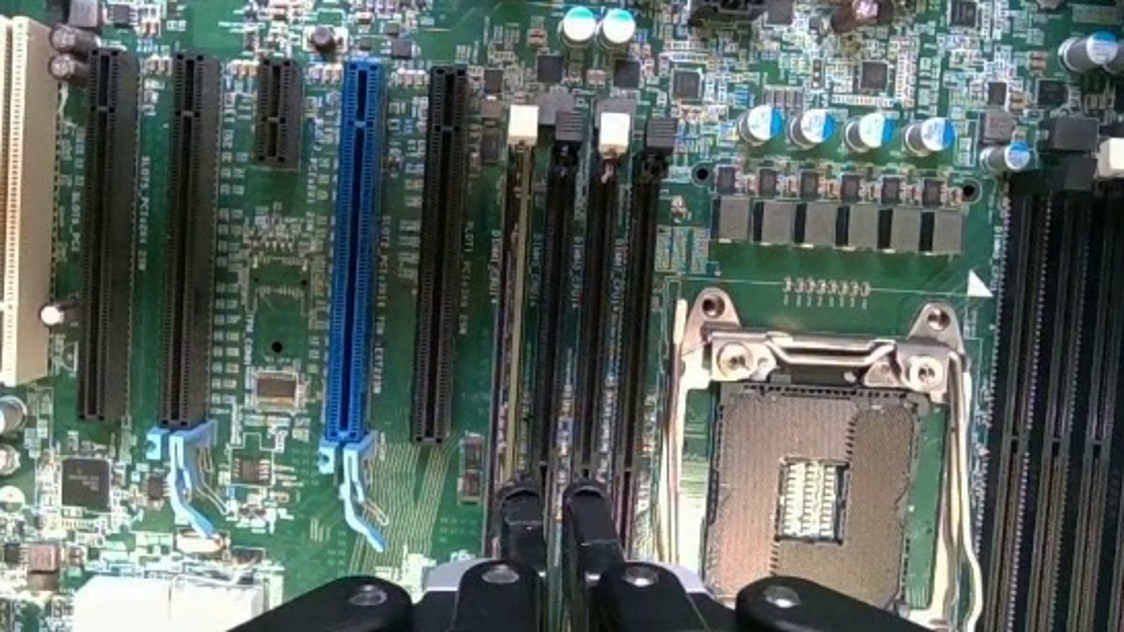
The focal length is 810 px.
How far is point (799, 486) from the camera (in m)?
0.201
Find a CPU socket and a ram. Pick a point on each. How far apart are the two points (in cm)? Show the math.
CPU socket: pixel (818, 470), depth ~ 20.1 cm
Ram: pixel (517, 274), depth ~ 19.9 cm
Offset in the image plane ~ 8.9 cm
Depth offset = 20.1 - 19.9 = 0.2 cm
Straight-line distance = sqrt(offset in the image plane**2 + depth offset**2) = sqrt(8.9**2 + 0.2**2) = 8.9 cm
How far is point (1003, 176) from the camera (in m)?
0.199
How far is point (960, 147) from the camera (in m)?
0.199
